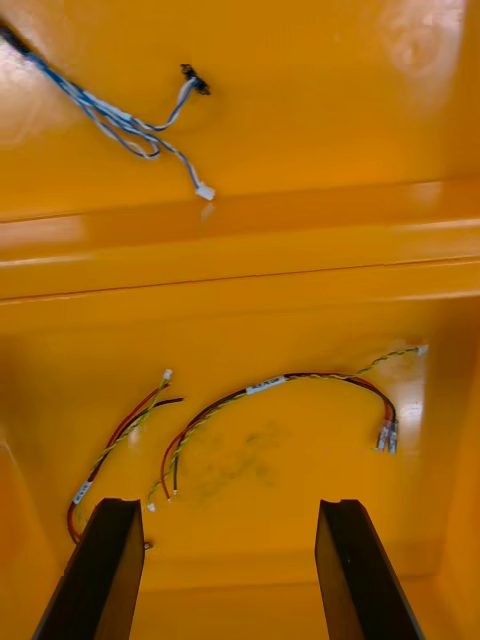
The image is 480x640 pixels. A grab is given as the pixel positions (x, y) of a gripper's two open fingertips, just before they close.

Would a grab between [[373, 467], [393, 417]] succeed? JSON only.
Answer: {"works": false, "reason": "slips"}

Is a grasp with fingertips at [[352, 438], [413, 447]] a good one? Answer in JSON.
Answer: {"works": true}

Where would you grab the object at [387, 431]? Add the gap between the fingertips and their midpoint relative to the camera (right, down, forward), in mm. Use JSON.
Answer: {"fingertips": [[351, 434], [418, 432]], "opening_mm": 42, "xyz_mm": [97, 72, 248]}

